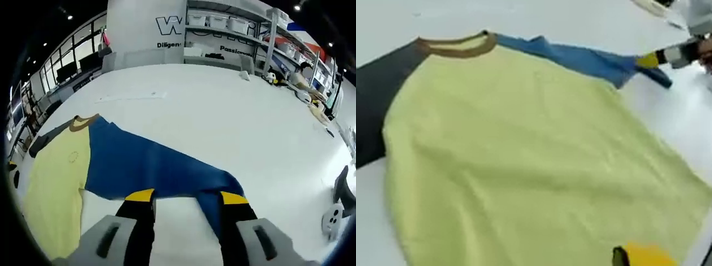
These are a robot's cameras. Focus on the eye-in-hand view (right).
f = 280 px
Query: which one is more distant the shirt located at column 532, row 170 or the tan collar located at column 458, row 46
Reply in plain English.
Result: The tan collar is more distant.
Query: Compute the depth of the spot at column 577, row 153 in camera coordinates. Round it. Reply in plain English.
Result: Maybe 0.30 meters.
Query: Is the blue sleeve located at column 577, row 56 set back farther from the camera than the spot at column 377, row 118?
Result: Yes.
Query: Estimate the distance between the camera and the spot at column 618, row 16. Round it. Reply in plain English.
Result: Depth: 0.88 meters.
